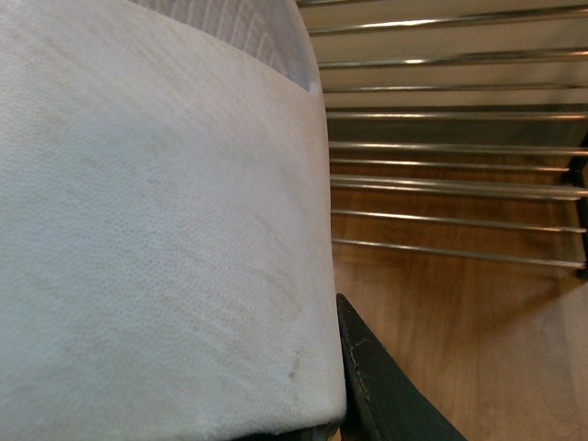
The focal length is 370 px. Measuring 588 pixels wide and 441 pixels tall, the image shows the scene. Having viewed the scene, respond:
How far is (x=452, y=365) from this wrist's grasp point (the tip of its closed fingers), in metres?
0.461

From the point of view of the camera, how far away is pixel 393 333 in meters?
0.518

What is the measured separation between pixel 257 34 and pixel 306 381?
0.270ft

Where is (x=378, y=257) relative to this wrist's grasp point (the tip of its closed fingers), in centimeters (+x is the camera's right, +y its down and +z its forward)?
(12.8, 3.0, 48.6)

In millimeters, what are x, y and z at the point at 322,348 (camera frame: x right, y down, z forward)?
(5, 23, 68)

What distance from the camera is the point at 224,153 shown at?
0.065m

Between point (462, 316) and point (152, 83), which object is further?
point (462, 316)

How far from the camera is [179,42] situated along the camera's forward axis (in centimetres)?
6.5

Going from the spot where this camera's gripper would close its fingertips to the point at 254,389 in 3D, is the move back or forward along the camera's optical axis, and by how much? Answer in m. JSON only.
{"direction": "back", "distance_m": 0.043}

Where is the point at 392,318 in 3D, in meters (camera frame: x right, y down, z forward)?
(0.143, 0.136, 0.531)

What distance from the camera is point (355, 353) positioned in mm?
71

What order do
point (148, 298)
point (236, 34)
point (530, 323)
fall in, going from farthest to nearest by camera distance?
point (530, 323) > point (236, 34) > point (148, 298)

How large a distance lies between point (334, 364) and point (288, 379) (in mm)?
12

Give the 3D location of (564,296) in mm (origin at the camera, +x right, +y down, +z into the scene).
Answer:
(375, 99, 502)

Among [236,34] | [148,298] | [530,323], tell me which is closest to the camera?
[148,298]

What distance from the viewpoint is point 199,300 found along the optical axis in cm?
5.7

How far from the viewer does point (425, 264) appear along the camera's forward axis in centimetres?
56.6

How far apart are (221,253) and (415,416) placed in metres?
0.042

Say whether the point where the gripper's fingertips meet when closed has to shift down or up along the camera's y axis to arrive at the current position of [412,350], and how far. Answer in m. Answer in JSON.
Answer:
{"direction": "down", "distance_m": 0.151}

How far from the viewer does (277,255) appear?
0.066 metres

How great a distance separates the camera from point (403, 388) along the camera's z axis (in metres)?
0.066

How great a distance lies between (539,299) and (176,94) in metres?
0.587

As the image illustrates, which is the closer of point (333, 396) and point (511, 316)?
point (333, 396)

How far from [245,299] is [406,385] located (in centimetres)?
3.4

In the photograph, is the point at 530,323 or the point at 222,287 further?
the point at 530,323

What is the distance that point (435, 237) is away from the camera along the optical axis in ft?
1.911
